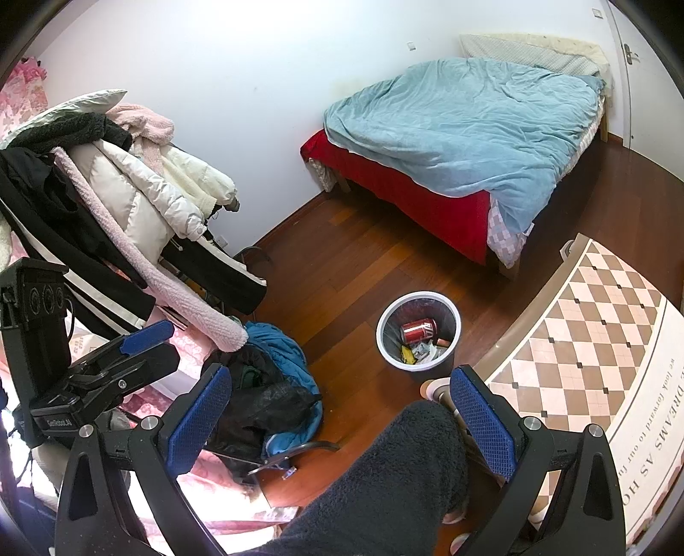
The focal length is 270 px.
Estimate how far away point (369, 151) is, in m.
1.131
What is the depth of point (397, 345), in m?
0.855
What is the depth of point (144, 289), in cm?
57.5
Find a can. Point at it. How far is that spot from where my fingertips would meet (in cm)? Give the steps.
Where the fingertips would meet: pixel (342, 363), depth ≈ 12.9 cm
Can: pixel (419, 331), depth ≈ 81.5 cm
Forward = object depth - fingertip depth = 81.5 - 12.9 = 68.6 cm
Right of the fingertips ≈ 25.1 cm
Down from the fingertips ≈ 9.4 cm
Straight-line distance = √(forward² + right² + down²) = √(68.6² + 25.1² + 9.4²) = 73.7 cm
